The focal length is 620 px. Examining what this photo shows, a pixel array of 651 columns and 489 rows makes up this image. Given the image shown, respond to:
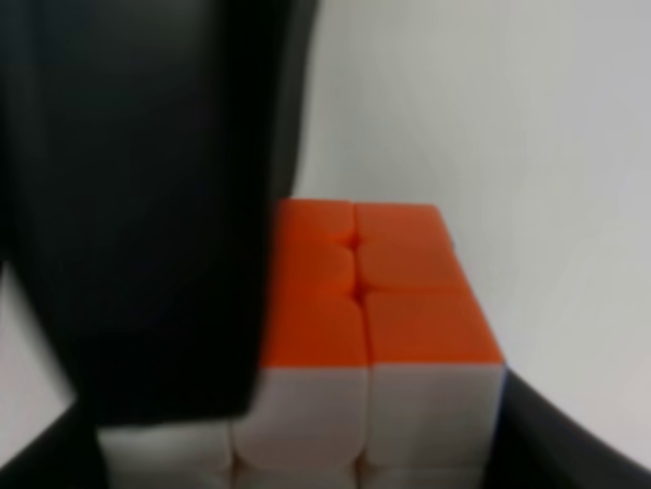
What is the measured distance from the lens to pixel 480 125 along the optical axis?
13.01 inches

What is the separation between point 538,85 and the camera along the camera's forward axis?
0.321 meters

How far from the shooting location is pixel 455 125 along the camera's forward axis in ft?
1.086

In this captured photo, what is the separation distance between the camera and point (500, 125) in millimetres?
330

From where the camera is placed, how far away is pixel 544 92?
322mm
